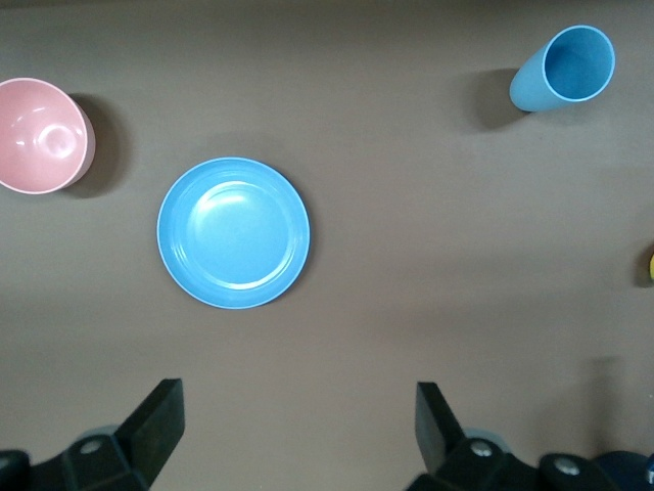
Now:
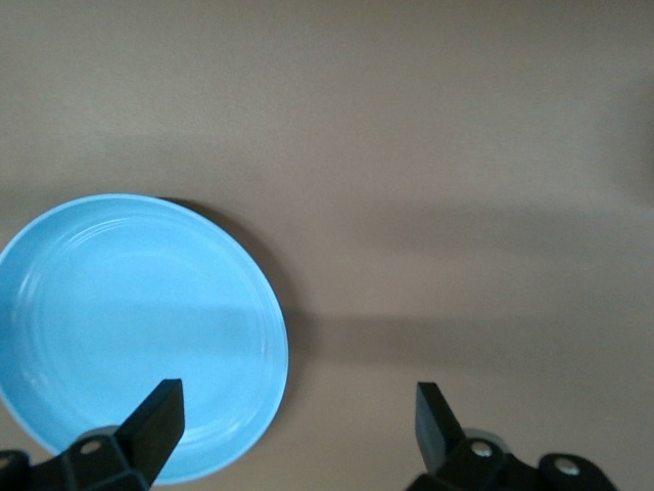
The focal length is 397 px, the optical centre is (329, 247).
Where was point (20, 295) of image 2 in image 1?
[178, 217]
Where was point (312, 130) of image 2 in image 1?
[311, 119]
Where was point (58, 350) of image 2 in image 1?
[196, 247]
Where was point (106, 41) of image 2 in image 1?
[211, 91]
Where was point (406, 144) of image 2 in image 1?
[356, 120]
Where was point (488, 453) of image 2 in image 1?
on the gripper
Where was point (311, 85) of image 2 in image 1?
[308, 99]
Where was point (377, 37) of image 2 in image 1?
[336, 74]
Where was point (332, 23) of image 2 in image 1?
[314, 70]
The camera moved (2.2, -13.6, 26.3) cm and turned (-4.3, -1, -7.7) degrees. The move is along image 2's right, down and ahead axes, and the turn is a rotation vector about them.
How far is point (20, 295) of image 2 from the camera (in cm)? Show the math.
Same point in image 1: (178, 217)
Lens distortion: small
Corrected for the turn = (178, 217) rotated by (4.3, 1, 7.7) degrees = (192, 168)
Shift in x = 192 - 20 = 172 px
Pixels from centre = 192 - 329 = -137 px
Depth = (focal length * move right - pixels from centre * move ahead) / shift = (397 * 2.2 - (-137) * 26.3) / 172 = (873.4 - (-3603.1)) / 172 = 4476.5 / 172 = 26.0 cm
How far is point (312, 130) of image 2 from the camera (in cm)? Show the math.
Same point in image 1: (311, 119)
Lens distortion: small
Corrected for the turn = (311, 119) rotated by (4.3, 1, 7.7) degrees = (337, 85)
Shift in y = 85 - 130 = -45 px
Pixels from centre = 85 - 247 = -162 px
Depth = (focal length * move down - pixels from centre * move ahead) / shift = (397 * (-13.6) - (-162) * 26.3) / (-45) = (-5399.2 - (-4260.6)) / (-45) = -1138.6 / (-45) = 25.3 cm
